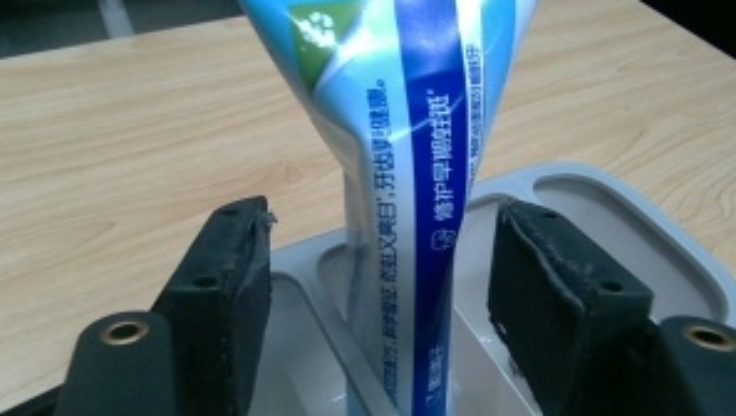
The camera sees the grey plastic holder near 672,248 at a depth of 17 centimetres.
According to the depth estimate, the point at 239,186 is 31 centimetres from the camera.
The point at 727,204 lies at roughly 36 centimetres from the camera.
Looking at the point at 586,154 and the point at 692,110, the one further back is the point at 692,110.
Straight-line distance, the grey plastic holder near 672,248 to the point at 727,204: 23 centimetres.
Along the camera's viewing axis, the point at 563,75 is 43 centimetres out.
